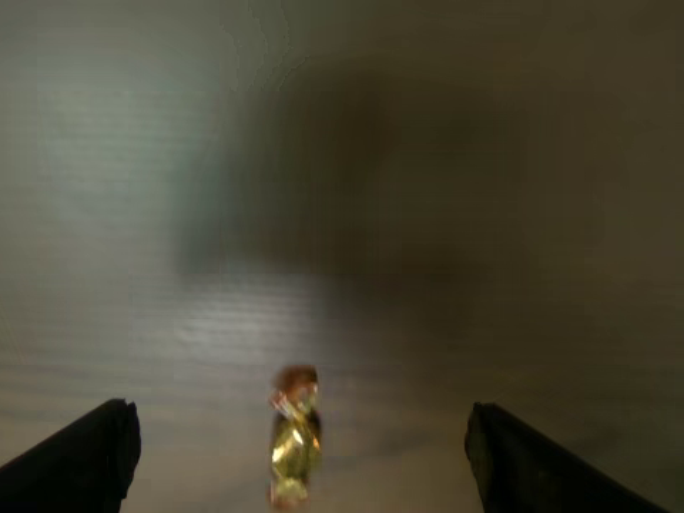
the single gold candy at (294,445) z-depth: 253 millimetres
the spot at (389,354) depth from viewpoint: 254 millimetres
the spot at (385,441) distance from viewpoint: 258 millimetres
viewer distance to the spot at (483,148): 247 millimetres
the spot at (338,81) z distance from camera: 235 millimetres
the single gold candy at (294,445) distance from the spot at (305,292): 86 millimetres
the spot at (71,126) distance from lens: 223 millimetres
